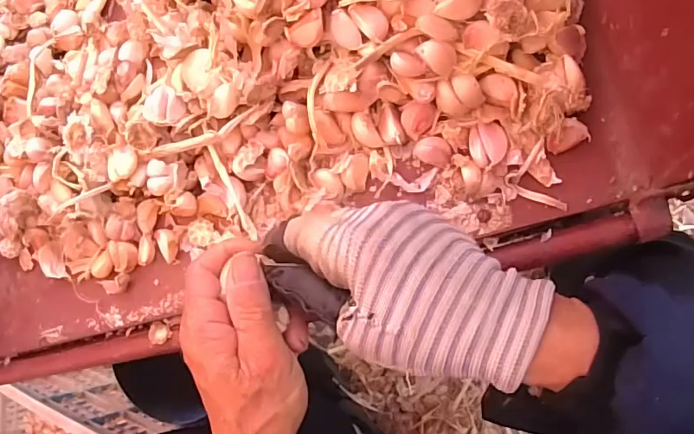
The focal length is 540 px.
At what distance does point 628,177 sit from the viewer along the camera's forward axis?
30.6 centimetres

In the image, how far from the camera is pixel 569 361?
0.719ft

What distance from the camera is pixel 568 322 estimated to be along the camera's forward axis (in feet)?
0.733

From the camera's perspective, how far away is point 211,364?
0.808 ft

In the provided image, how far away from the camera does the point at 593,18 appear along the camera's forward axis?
301 millimetres

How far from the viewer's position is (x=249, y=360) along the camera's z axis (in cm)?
24.7

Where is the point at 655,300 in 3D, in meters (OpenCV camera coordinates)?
(0.152, 0.036, 0.226)

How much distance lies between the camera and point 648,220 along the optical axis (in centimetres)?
28.6

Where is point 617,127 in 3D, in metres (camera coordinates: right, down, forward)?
(0.174, -0.060, 0.308)

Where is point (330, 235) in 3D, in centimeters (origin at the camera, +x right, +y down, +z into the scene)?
(-0.7, 0.8, 23.9)

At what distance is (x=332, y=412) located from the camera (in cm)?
68.9

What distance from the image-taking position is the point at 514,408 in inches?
10.32

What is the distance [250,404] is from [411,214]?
11.9cm
